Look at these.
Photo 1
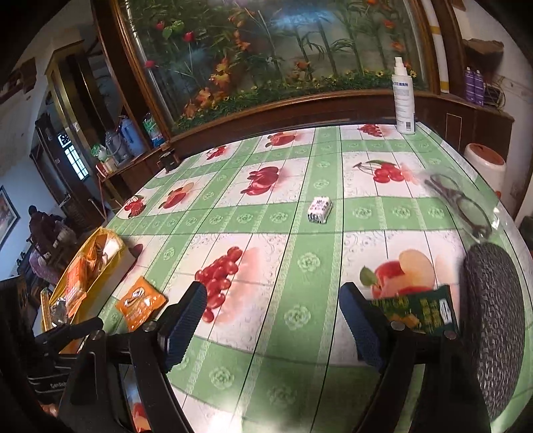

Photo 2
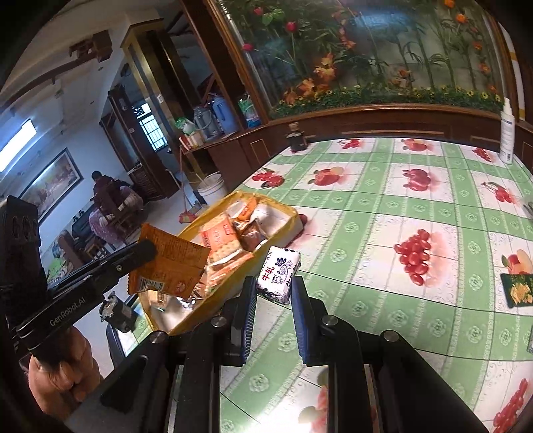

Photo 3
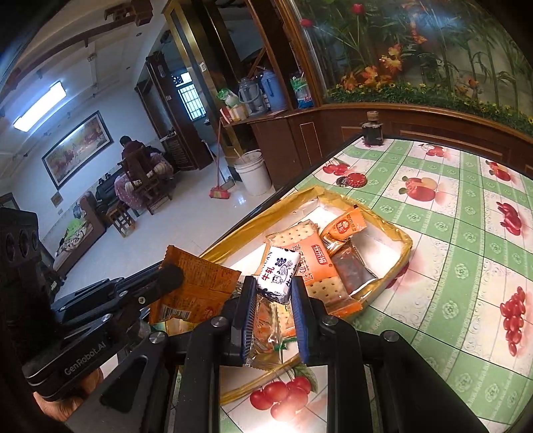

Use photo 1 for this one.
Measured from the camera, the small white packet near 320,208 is 228 millimetres away.
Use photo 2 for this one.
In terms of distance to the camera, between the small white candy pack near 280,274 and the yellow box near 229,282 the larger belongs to the yellow box.
